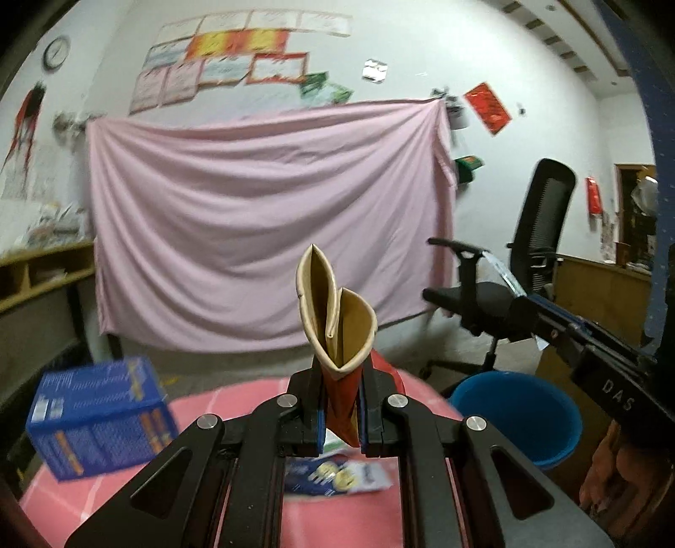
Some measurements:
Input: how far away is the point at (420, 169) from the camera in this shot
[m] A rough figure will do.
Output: roughly 1.12 m
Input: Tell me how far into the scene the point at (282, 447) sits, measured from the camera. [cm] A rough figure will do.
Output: roughly 6 cm
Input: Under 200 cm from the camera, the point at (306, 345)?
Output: yep
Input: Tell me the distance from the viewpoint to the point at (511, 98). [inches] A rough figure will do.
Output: roughly 46 in
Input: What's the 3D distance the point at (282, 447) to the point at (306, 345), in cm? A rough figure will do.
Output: roughly 117 cm
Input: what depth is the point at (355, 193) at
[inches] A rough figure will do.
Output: roughly 42 in
